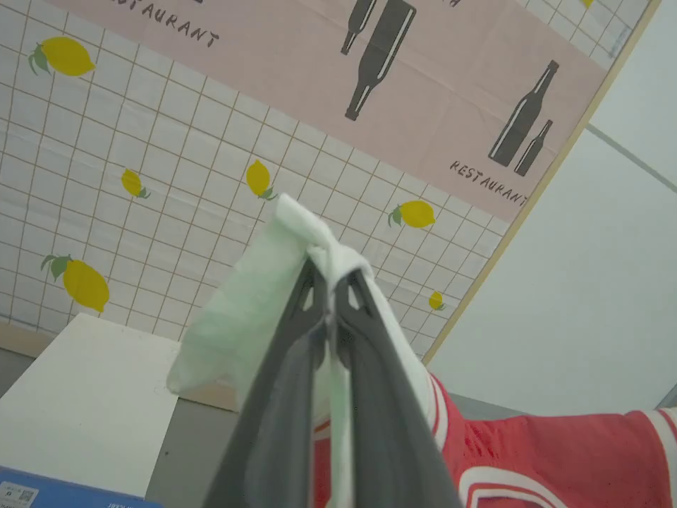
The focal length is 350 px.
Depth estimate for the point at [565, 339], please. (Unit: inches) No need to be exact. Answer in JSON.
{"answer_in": 42}
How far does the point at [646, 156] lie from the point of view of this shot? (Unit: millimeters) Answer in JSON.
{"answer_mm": 872}
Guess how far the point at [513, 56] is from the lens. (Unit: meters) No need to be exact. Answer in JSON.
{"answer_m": 0.54}
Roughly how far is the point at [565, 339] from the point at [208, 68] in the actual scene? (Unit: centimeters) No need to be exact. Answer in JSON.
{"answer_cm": 119}
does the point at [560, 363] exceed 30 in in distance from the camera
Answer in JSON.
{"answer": true}
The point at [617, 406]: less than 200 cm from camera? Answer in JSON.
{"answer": true}
